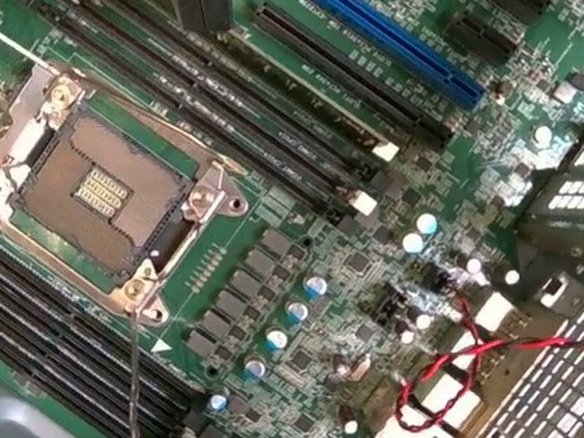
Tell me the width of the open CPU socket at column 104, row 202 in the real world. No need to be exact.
6cm

